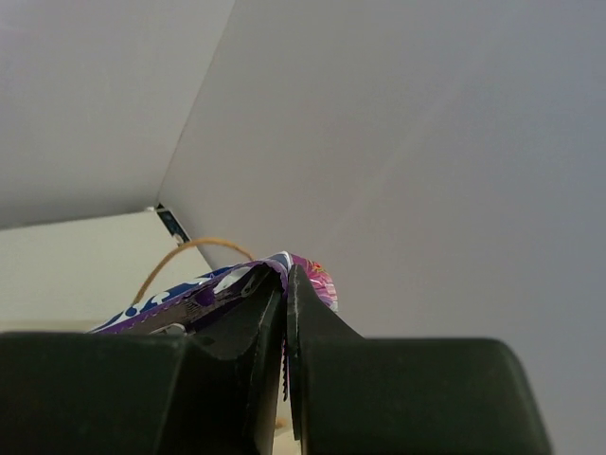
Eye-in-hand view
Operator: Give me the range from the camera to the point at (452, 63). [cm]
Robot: about 43cm
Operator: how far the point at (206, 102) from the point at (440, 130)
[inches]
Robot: about 17in
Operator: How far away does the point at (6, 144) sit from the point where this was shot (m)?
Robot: about 0.55m
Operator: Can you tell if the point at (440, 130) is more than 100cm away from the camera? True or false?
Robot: false
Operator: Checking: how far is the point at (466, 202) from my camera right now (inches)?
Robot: about 18in
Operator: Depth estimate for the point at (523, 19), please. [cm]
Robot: about 38cm
